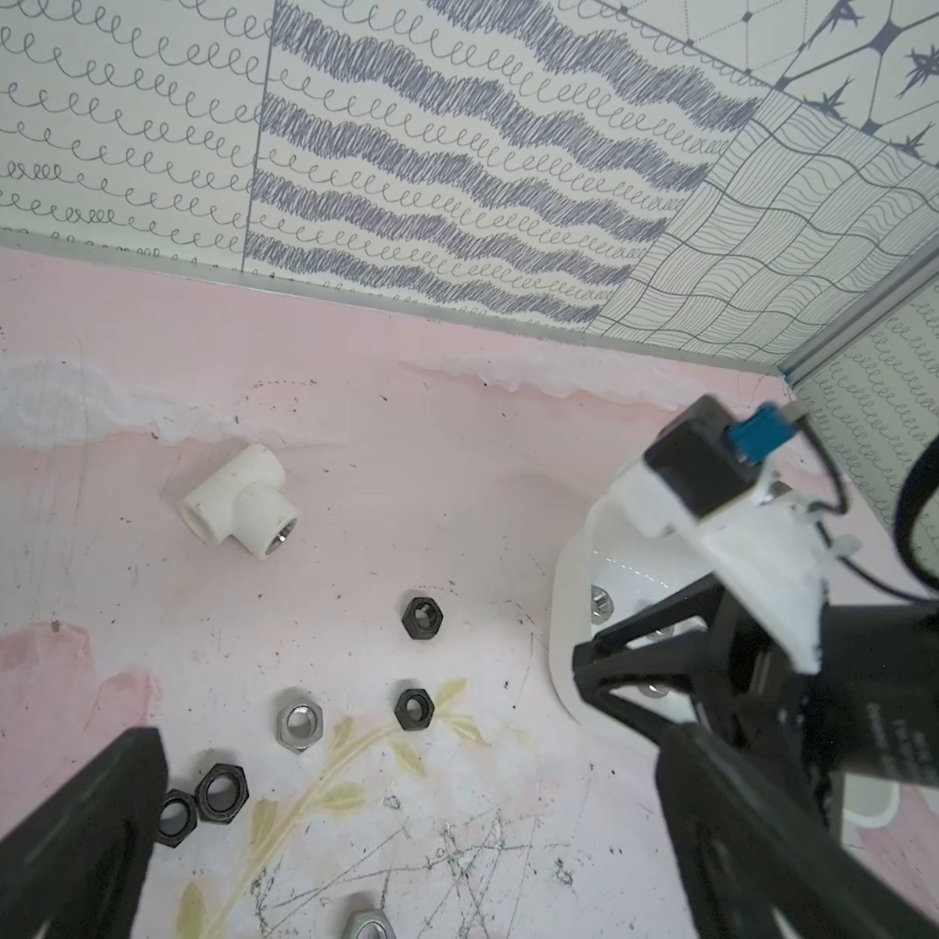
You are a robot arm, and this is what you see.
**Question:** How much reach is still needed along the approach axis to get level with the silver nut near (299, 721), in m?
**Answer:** about 0.138 meters

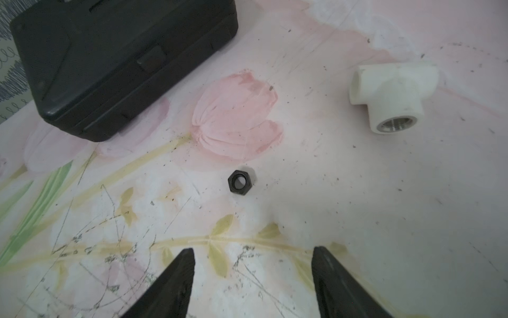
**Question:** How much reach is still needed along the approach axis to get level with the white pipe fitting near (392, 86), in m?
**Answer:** about 0.108 meters

